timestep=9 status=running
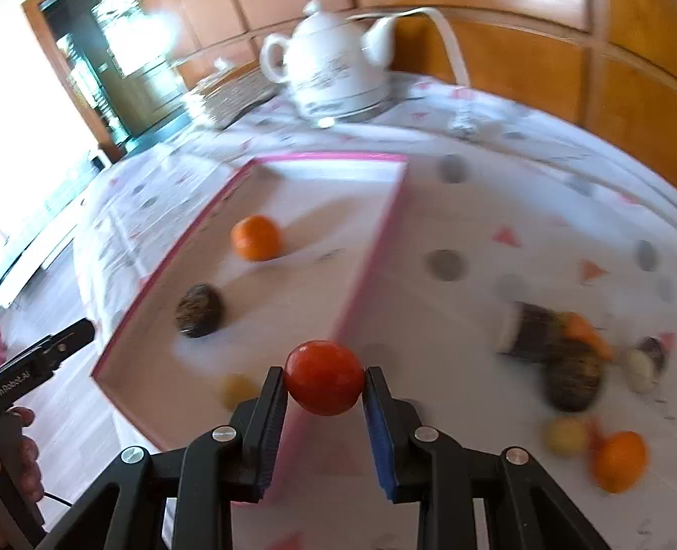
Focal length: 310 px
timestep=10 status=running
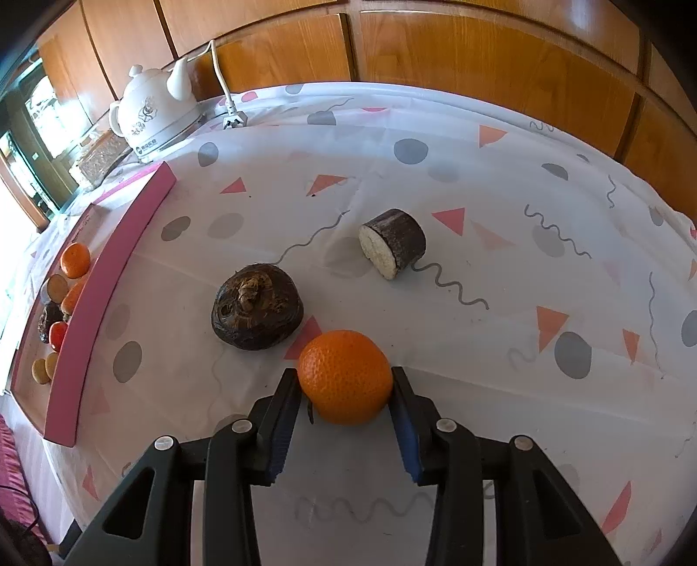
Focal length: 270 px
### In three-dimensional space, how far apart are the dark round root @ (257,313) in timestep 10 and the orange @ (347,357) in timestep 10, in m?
0.050

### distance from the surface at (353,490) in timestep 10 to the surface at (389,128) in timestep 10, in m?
0.270

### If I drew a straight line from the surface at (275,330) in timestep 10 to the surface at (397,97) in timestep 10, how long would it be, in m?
0.309

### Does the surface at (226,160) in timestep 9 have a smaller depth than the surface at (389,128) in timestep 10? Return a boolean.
False

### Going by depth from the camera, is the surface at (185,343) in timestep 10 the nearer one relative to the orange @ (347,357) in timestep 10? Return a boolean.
False

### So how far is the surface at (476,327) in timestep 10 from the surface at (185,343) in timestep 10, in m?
0.165

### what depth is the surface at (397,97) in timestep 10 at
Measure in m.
0.250

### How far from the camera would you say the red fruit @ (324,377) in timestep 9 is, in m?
0.103

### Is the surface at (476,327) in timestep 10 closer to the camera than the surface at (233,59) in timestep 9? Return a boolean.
True

